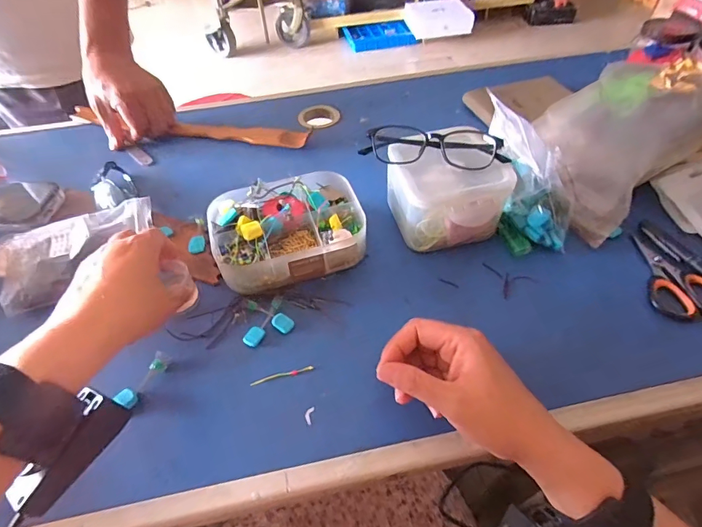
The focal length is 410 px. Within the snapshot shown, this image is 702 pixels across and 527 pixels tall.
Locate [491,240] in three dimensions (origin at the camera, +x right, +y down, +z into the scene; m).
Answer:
(0.151, -0.025, 0.442)

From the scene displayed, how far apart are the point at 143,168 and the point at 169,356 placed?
305 mm

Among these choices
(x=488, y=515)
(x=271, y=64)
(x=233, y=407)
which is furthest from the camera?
(x=271, y=64)

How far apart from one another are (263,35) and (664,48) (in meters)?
2.403

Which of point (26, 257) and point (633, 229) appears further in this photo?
point (633, 229)

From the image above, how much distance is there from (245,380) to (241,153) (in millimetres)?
336

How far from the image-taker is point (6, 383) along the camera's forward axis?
19.7 centimetres

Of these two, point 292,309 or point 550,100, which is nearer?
point 292,309

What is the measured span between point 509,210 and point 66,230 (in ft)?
1.478

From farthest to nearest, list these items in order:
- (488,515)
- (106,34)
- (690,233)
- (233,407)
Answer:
(488,515) → (106,34) → (690,233) → (233,407)

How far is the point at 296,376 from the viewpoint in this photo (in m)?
0.347

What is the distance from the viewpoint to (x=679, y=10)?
703mm

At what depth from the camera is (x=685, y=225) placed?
0.449 meters

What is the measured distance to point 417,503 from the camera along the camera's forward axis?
524 millimetres

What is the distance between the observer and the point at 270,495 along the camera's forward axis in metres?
0.290

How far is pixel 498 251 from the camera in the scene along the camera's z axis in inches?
17.04

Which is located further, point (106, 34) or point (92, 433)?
point (106, 34)

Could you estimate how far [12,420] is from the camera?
19.6 cm

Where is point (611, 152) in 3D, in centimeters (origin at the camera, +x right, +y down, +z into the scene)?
(28.0, -11.9, 44.6)

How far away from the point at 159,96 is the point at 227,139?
11.2cm

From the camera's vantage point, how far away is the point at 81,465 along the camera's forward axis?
25.2 cm

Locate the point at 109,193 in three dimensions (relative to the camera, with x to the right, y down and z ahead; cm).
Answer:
(-28.8, -8.3, 47.8)

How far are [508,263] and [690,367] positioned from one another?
0.172 meters
